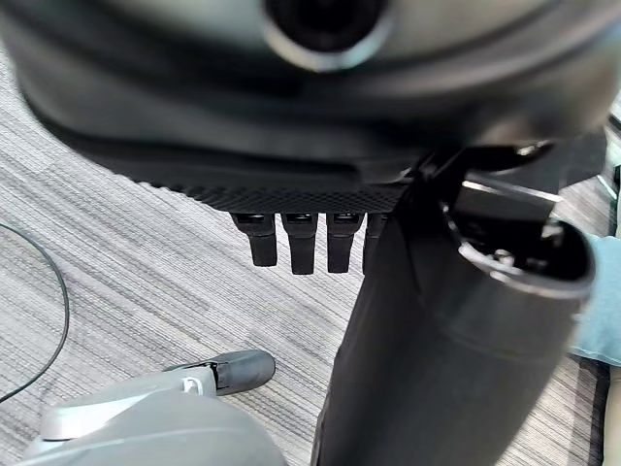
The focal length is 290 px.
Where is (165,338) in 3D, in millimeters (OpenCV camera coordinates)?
(-297, 176, 550)

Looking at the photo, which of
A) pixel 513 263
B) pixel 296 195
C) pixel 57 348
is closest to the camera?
pixel 513 263

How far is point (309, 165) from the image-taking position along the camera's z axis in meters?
0.060

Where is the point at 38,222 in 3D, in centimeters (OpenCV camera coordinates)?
(-52.8, -3.9, 54.0)

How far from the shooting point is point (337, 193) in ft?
0.256

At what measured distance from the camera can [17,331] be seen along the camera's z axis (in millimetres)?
497

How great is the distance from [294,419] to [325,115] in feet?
2.116

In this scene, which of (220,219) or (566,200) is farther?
(566,200)

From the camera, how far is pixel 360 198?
0.272 feet

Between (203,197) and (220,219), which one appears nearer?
(203,197)

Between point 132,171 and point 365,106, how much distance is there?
0.163ft

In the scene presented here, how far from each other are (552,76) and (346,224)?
94mm

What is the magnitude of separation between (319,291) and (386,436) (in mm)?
576

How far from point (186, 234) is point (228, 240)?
0.082m

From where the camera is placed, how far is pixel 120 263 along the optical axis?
56.0 centimetres

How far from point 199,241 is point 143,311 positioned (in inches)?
6.42

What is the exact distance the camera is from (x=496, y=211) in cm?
5.6

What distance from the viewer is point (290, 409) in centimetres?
58.0

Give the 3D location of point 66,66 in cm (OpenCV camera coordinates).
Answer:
(-4.0, -2.7, 4.5)

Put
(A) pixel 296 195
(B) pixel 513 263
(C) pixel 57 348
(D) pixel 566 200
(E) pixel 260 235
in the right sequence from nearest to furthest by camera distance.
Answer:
(B) pixel 513 263
(A) pixel 296 195
(E) pixel 260 235
(C) pixel 57 348
(D) pixel 566 200

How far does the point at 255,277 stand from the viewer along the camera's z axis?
607 millimetres

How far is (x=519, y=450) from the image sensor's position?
0.678m

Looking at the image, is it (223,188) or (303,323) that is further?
(303,323)
